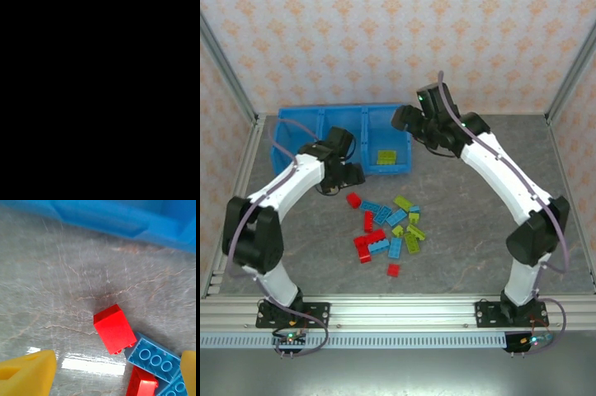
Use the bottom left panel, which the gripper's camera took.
To line the gripper up with the blue tray at column 110, row 218, it should move 7 millimeters to the left and 74 millimeters up.
Along the tool axis, the blue tray at column 110, row 218 sits beyond the tool tip by 69 millimeters.
Relative to the jaws, the side-to-side position of the lone red brick at column 114, row 328 is 4 millimeters to the left.
